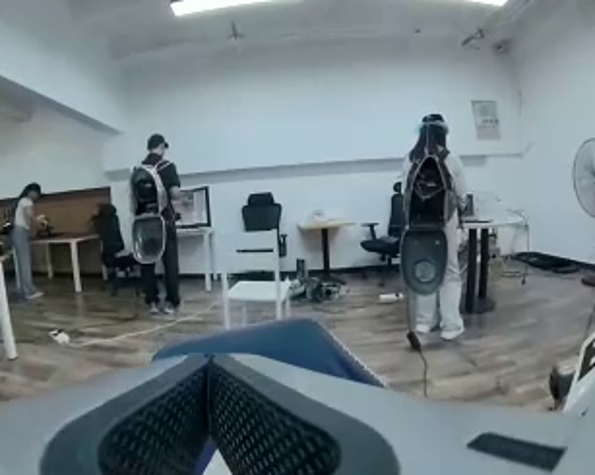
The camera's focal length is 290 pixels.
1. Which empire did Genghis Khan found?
Genghis Khan founded the Mongol Empire.
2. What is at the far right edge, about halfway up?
It is a fan with a round wire guard.
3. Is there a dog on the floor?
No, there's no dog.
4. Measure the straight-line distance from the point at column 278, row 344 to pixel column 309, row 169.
3.40 m
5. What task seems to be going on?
People wearing backpacks seem to be working at tables in a room, though exactly what they're doing is unclear.
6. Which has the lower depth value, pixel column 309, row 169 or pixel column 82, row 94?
pixel column 82, row 94
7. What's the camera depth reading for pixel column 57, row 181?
3.13 m
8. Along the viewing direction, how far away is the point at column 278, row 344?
0.41 m
